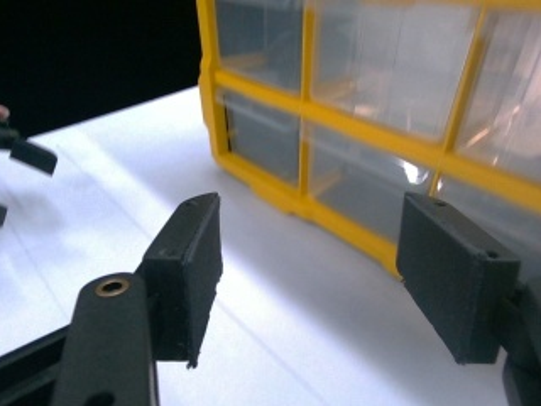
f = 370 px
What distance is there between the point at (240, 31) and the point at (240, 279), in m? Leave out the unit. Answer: 0.216
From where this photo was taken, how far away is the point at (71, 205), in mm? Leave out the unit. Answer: 397
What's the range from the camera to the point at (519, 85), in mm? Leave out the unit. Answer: 184
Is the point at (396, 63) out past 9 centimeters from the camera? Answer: Yes
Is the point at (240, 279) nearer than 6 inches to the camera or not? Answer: No
